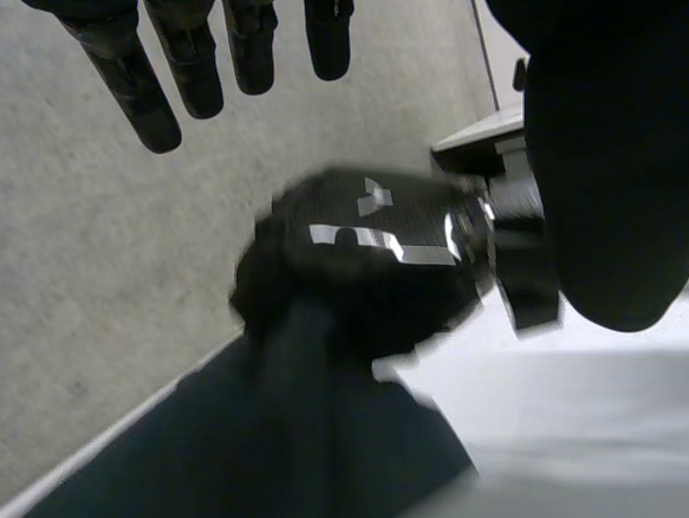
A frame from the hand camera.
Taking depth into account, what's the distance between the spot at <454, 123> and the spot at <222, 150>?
137.1 centimetres

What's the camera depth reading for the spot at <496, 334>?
54.6 centimetres

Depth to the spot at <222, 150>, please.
88.6 centimetres

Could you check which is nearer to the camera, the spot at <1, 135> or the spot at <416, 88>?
the spot at <1, 135>

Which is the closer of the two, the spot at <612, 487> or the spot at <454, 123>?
the spot at <612, 487>

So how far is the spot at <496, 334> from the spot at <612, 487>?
24.8 centimetres

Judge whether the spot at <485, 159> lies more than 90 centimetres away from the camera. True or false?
true

